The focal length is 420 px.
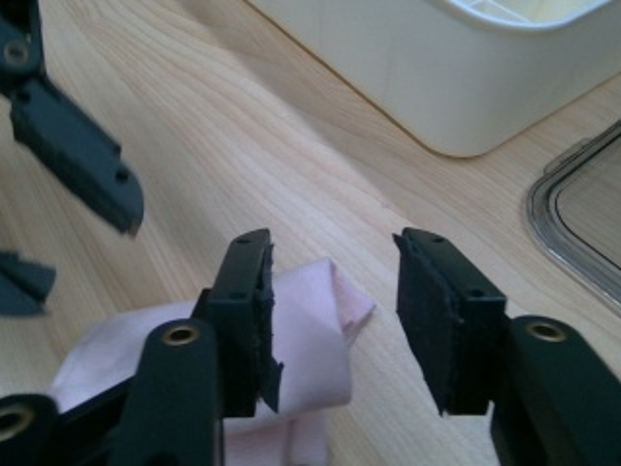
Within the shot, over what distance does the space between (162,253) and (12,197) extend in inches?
3.31

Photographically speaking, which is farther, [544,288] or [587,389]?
[544,288]

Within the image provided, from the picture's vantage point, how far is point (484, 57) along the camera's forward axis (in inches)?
6.52

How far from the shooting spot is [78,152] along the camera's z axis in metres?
0.098

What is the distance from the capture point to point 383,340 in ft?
0.543

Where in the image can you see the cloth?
(307, 329)

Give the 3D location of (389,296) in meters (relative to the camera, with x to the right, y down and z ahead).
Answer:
(0.033, 0.026, 0.177)

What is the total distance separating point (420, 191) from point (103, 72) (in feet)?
0.665

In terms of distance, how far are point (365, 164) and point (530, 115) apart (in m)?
0.089

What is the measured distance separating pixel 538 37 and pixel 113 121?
20.7 centimetres

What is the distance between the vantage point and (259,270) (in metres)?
0.082

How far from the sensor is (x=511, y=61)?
0.542 ft

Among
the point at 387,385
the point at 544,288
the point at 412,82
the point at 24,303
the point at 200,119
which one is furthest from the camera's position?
the point at 200,119

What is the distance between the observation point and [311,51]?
27.3cm

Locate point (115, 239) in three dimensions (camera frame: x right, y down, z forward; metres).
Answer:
(-0.088, 0.003, 0.187)

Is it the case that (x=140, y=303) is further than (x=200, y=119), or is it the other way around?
(x=200, y=119)

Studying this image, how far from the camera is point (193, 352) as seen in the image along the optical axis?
6.2 centimetres

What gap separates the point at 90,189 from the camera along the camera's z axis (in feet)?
0.324
